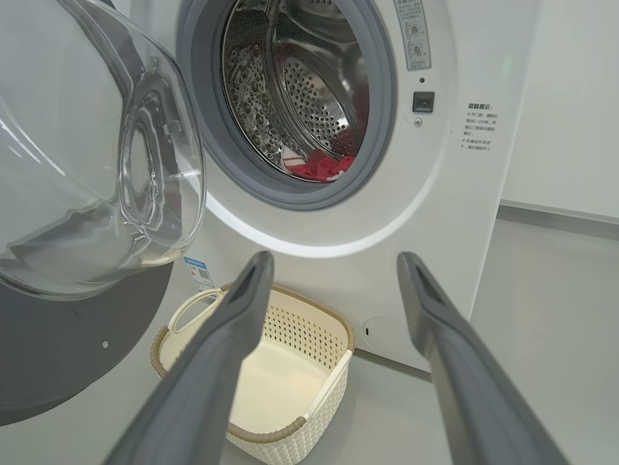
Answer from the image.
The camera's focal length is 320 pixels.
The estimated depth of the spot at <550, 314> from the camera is 617 mm.
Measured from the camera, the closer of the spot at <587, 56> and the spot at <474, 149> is the spot at <474, 149>.
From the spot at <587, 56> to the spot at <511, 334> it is 593 mm.
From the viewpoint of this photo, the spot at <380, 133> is 349 mm away.
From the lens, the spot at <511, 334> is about 586 mm away.
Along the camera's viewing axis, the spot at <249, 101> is 676 mm out.
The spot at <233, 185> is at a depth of 512 mm.
